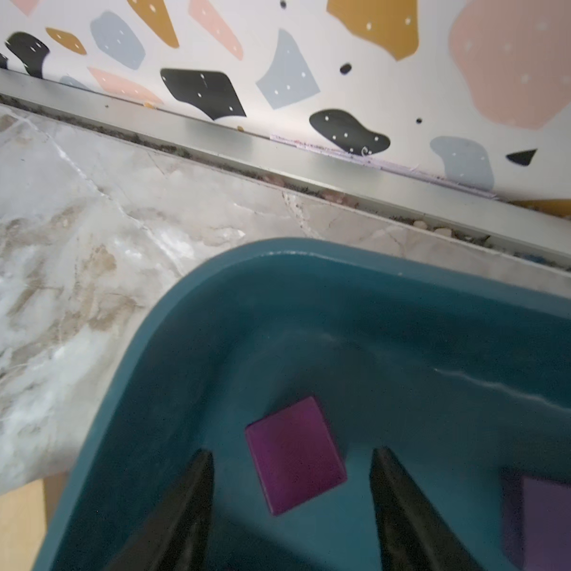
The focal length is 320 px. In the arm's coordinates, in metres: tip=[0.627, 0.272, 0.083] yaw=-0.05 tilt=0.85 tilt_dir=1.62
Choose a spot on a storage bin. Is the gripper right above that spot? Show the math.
Storage bin: pixel (387, 317)
Going straight down, the gripper lands at: (302, 459)
Offset right in the picture ≈ 0.033 m
Offset up in the picture ≈ 0.046 m
Picture right, in the arm's axes = (cos(yaw), sin(yaw)) = (cos(-0.05), sin(-0.05)) = (0.999, -0.050)
Picture up, in the arm's axes = (-sin(yaw), cos(yaw)) = (0.050, 0.999)
Move = offset right × picture right + offset up × picture up = 0.033 × (0.999, -0.050) + 0.046 × (0.050, 0.999) = (0.035, 0.044) m
Target = tip + move = (0.627, 0.272) + (0.035, 0.044) = (0.662, 0.316) m
Length of the move = √(0.035² + 0.044²) = 0.056 m
Lined up (within 0.02 m)? 0.056 ≥ 0.02, so no
